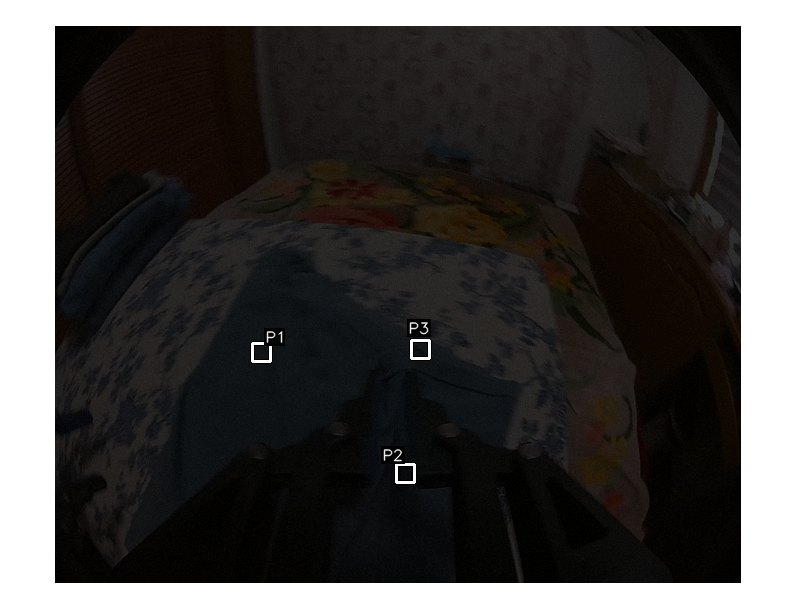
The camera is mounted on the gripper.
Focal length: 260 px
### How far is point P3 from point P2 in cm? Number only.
8.9

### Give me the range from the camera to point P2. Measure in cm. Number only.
12.5

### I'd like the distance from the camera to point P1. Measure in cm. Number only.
17.0

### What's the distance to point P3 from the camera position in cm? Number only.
18.8

